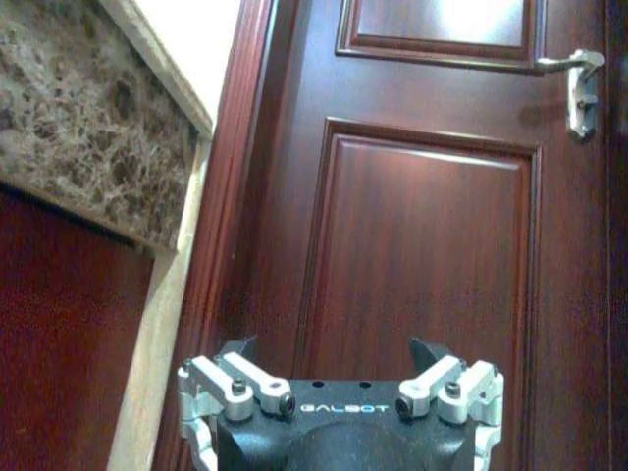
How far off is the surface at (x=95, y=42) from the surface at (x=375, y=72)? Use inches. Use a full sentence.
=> The real-world distance between the surface at (x=375, y=72) and the surface at (x=95, y=42) is approximately 21.1 inches.
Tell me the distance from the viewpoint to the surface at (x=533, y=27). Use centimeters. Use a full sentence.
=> The surface at (x=533, y=27) has a depth from the camera of 70.2 centimeters.
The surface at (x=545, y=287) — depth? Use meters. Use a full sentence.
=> Measured from the camera, the surface at (x=545, y=287) is 0.605 meters away.
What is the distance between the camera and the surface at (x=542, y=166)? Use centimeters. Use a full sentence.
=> The surface at (x=542, y=166) lies at roughly 64.6 centimeters from the camera.
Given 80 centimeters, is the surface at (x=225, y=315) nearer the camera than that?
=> yep
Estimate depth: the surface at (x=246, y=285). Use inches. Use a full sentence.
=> The surface at (x=246, y=285) sits 25.5 inches from the camera.
